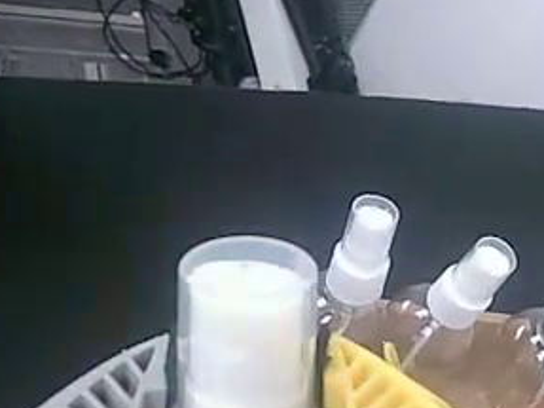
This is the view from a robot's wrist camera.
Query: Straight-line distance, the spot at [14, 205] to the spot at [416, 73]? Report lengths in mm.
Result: Around 906 millimetres.
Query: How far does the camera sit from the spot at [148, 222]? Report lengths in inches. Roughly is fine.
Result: Around 19 inches.
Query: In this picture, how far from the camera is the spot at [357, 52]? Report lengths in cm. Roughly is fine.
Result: Around 145 centimetres.
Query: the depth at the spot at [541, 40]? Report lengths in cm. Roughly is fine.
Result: Around 101 centimetres.
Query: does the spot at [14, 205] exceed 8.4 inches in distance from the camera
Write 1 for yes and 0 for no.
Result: 1
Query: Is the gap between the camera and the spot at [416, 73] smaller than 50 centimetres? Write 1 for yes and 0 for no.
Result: 0
